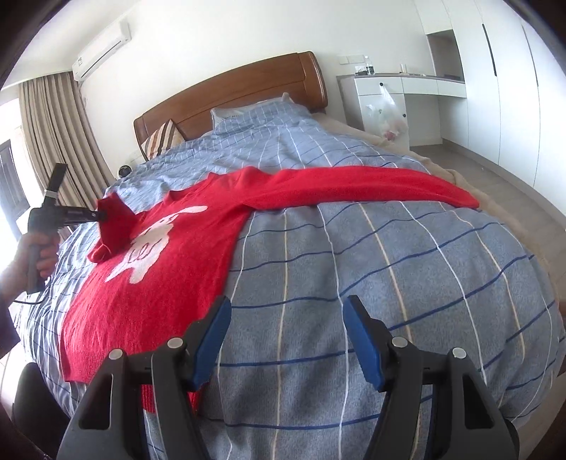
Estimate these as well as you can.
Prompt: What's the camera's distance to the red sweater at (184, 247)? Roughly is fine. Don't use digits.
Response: Twenty-seven centimetres

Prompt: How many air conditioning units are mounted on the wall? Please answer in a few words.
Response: One unit

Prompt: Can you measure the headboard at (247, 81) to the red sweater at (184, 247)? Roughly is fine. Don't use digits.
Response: One hundred seventy-six centimetres

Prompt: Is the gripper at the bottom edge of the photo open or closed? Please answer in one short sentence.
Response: The gripper is open.

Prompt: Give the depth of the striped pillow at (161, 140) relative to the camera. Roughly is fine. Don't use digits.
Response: One hundred fifty-four centimetres

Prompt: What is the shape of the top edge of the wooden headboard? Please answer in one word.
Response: Curved

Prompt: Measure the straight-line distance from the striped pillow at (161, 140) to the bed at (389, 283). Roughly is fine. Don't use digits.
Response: Two hundred five centimetres

